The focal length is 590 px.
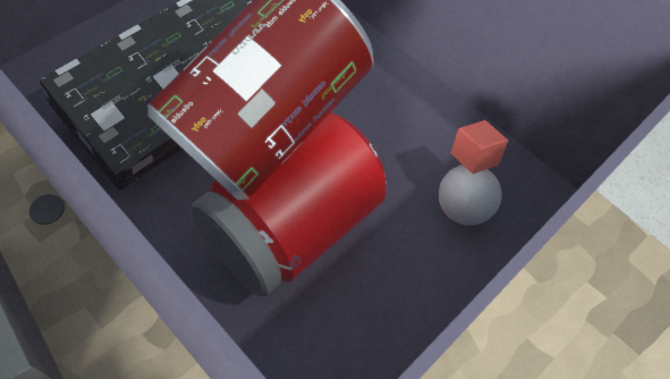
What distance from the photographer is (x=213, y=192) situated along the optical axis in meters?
0.364

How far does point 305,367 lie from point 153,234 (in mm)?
140

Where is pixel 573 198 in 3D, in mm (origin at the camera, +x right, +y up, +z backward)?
(103, -4, -259)

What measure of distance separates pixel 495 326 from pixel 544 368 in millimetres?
39

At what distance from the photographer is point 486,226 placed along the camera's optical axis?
0.438 meters

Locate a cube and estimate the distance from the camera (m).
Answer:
(478, 146), 0.392 m

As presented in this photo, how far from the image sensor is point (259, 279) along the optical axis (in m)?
0.345

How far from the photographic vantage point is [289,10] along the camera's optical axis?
29.4 cm

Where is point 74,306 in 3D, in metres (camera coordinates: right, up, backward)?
(-0.172, -0.077, -0.385)

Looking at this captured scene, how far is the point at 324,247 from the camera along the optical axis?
1.218 feet

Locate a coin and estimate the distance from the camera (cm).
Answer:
(47,209), 41.4 cm

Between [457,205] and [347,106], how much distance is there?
0.428 ft

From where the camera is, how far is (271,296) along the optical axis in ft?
1.304

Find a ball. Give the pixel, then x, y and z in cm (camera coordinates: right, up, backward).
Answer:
(469, 195), at (9.2, -0.4, -40.3)

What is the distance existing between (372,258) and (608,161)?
18.7 cm

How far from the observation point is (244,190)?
30.4cm

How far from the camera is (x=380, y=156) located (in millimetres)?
460
